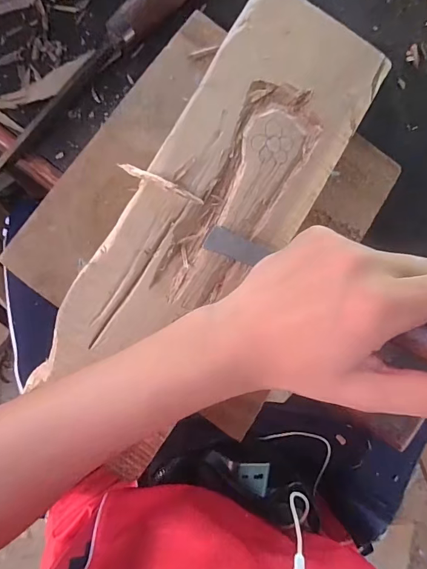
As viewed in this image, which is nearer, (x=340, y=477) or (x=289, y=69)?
(x=289, y=69)

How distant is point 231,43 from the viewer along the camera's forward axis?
0.29m

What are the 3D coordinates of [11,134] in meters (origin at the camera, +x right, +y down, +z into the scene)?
(-0.167, -0.124, 0.321)

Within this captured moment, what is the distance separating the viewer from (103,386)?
0.21 meters

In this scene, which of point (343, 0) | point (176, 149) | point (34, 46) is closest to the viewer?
point (176, 149)

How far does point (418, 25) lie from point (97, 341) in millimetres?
402

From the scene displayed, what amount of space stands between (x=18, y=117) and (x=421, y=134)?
0.35 metres

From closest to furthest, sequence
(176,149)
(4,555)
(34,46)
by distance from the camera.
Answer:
(176,149), (34,46), (4,555)

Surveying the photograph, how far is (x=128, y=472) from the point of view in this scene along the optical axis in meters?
0.27

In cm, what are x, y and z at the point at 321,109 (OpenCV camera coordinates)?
(8.1, -13.2, 30.1)

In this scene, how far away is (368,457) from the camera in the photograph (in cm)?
48.5

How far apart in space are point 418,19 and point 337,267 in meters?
0.33

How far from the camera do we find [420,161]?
1.189ft

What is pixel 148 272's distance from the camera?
28.2 cm

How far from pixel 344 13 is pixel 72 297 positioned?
13.66 inches

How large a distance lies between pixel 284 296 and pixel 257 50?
205 millimetres

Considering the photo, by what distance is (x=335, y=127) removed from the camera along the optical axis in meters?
0.30

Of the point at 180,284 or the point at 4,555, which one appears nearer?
the point at 180,284

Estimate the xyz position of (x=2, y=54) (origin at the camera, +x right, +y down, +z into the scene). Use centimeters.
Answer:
(-17.4, -18.9, 32.0)

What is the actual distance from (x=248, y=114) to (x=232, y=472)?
0.33 meters

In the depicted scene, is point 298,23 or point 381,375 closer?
point 381,375

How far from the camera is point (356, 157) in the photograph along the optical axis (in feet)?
1.08

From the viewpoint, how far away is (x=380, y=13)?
1.200ft
